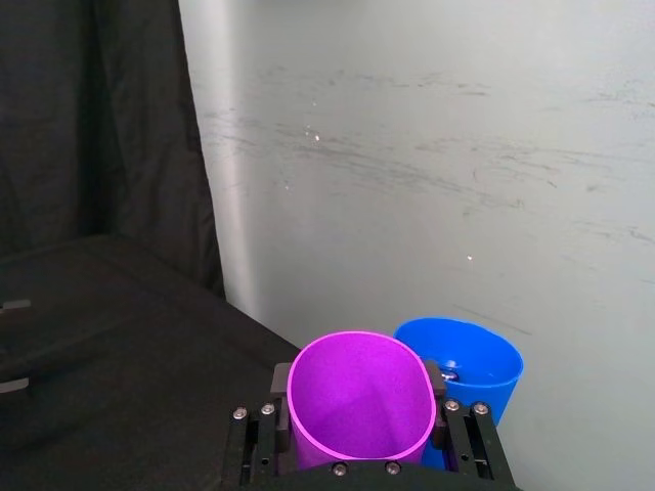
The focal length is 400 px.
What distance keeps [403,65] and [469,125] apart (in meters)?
0.134

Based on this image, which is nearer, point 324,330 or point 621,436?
point 621,436

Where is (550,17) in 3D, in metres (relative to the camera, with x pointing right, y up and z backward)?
(0.255, 0.261, -0.456)

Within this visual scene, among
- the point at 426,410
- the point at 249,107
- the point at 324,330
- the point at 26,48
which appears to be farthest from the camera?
the point at 324,330

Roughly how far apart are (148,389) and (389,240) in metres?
0.445

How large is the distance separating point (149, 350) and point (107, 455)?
140mm

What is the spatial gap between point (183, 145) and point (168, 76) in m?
0.136

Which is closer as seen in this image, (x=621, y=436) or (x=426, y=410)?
(x=426, y=410)

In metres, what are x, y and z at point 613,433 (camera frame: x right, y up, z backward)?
(0.397, -0.259, -0.552)

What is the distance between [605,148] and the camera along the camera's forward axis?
18.05 inches

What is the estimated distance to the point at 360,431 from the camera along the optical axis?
0.172m

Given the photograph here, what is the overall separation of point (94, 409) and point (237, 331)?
170 mm

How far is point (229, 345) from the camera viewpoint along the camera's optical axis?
47.8cm

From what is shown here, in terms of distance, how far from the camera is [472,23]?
20.19 inches

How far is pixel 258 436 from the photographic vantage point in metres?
0.132

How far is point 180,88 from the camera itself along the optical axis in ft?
2.603

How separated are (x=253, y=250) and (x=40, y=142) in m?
0.483

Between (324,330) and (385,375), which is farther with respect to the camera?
(324,330)

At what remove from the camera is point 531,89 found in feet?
1.608

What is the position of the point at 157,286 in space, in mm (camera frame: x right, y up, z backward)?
(-252, -61, -596)

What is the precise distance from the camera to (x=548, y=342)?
0.573 m

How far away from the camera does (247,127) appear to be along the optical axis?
0.870m

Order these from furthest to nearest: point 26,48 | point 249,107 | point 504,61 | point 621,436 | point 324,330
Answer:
point 324,330 → point 249,107 → point 26,48 → point 621,436 → point 504,61
